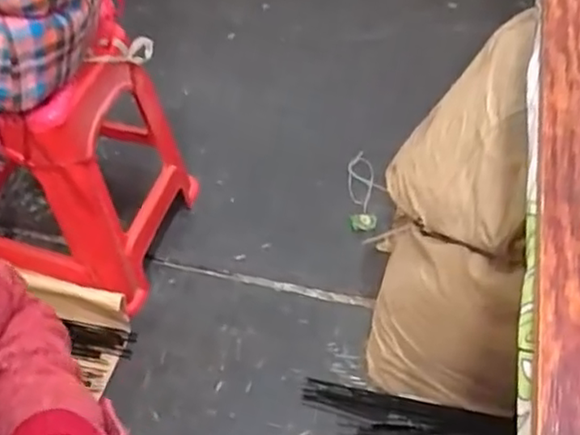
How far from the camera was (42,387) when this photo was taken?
1.019ft

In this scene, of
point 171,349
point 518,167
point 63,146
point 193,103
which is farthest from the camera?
point 193,103

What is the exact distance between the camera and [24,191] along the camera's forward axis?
1.620 m

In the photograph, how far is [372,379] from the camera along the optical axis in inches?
49.48

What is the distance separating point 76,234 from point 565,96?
0.870 metres

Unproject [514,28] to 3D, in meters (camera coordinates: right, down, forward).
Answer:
(0.351, -0.297, 1.068)

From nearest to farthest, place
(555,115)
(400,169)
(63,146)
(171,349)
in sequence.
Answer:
(555,115) → (63,146) → (400,169) → (171,349)

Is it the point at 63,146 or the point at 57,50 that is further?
the point at 63,146

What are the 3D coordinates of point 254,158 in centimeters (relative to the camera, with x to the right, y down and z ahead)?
(-10.3, -16.6, 182.5)

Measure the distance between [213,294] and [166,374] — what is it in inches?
8.20

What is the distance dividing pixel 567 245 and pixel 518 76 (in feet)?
1.571

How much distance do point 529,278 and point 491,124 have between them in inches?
18.48

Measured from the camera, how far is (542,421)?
1.411 feet

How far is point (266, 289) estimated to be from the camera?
1407 mm

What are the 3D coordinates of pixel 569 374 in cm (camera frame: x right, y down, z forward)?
(18.9, 10.7, 44.9)

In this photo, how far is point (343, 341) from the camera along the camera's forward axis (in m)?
1.333

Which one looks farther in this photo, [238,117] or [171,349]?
[238,117]

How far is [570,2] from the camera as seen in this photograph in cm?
73.3

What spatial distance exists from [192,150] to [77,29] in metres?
0.800

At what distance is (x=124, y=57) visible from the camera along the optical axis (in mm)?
1173

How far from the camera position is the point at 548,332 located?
45.5 centimetres

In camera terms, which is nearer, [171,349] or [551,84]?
[551,84]

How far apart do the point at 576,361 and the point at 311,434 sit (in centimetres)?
82.1
